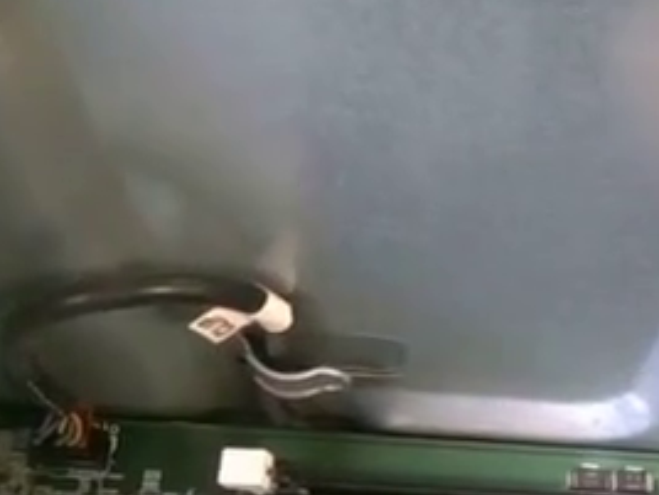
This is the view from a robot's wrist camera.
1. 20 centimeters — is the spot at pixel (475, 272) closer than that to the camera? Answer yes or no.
yes
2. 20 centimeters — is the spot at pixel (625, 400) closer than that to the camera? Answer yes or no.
yes
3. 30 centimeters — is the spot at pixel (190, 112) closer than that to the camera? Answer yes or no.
yes
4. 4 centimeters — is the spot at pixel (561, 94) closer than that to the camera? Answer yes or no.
no
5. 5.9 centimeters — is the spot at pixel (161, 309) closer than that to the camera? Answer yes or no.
no
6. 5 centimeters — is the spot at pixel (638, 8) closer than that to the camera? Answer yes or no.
no
